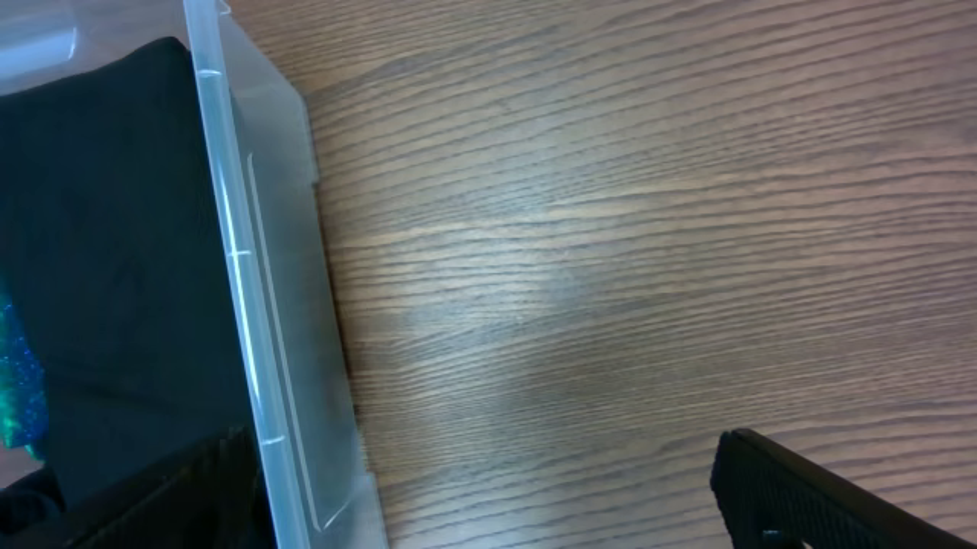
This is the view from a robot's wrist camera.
In the wrist view, how should the gripper be shifted to sit in line with the container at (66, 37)?
Answer: Left 222 mm; up 77 mm.
How far sideways must you move the gripper to be aligned with the black cloth at (113, 269)?
Answer: Left 230 mm.
Say the depth of the black cloth at (113, 269).
Answer: 302 mm.
How far is it, along the gripper's heading, from the fingertips to the container?
Answer: 214 mm.
